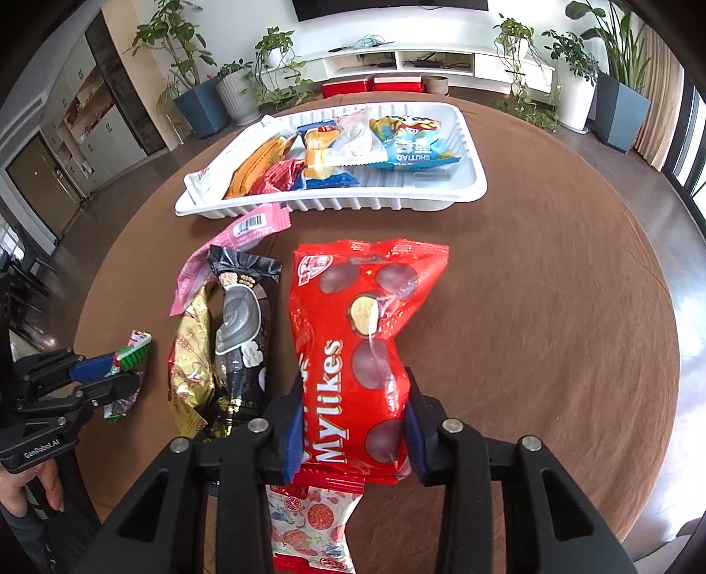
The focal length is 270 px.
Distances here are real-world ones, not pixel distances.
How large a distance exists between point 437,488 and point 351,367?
2.90 inches

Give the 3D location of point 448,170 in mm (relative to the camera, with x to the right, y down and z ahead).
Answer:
(78, -112, 193)

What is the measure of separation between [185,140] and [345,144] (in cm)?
289.6

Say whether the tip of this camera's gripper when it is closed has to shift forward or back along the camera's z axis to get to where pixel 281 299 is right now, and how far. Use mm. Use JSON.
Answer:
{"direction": "forward", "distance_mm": 35}

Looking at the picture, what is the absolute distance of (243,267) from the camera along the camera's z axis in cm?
14.8

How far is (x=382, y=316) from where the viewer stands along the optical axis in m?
0.090

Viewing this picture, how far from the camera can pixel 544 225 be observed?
0.159 meters

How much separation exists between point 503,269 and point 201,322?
18.0 cm

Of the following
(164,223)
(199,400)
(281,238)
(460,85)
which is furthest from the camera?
(460,85)

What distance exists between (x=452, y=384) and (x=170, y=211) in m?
0.361

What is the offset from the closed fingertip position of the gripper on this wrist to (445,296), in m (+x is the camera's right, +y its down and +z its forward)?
(0.050, -0.042, 0.017)

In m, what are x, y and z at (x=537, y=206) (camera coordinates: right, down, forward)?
(0.145, -0.079, 0.168)

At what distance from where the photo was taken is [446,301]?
14.4 cm

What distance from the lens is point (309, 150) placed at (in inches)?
7.85

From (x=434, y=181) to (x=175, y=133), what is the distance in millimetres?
2979

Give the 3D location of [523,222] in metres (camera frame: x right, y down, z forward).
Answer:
(0.123, -0.061, 0.163)

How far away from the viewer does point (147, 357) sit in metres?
0.158

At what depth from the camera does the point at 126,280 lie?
22.4cm

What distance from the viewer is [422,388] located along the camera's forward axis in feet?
0.404

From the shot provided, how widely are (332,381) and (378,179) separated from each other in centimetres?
18.0

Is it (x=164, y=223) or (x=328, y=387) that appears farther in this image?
(x=164, y=223)

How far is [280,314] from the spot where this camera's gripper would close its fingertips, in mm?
63

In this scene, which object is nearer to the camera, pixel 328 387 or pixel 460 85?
pixel 328 387

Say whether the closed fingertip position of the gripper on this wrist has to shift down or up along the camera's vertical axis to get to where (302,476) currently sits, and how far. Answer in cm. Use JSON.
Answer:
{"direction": "down", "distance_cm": 3.1}

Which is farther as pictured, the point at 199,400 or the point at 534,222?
the point at 534,222

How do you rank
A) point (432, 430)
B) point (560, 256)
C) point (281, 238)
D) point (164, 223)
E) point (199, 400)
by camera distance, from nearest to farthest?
point (432, 430), point (199, 400), point (560, 256), point (281, 238), point (164, 223)

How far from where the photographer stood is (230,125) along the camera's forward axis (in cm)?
173.9
